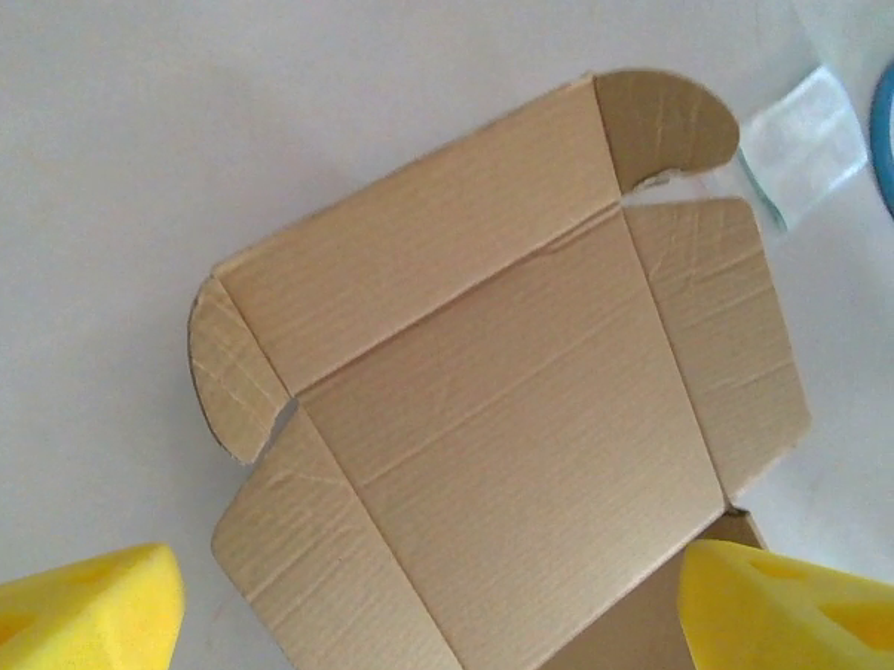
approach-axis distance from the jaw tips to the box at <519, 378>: 0.12 m
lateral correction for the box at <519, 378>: Right
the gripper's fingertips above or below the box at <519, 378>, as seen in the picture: Below
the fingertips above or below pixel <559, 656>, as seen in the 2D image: Above
